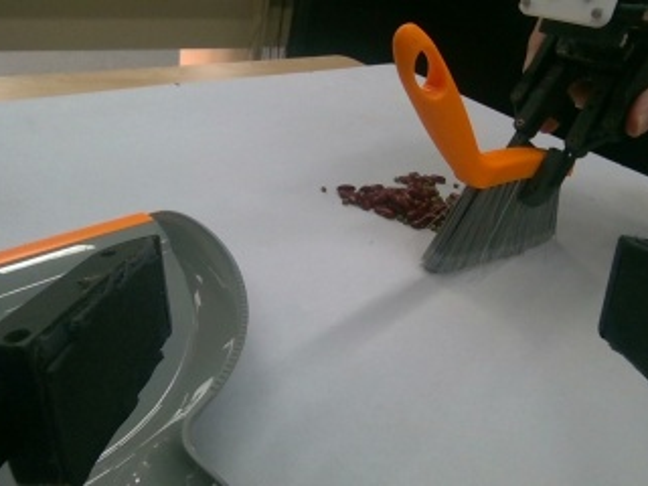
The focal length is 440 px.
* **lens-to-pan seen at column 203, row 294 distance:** 0.221 m.
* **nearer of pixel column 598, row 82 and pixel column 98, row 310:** Pixel column 98, row 310.
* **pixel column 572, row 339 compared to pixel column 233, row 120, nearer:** Pixel column 572, row 339.
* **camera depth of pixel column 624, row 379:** 0.242 m.
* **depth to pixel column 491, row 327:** 0.256 m.
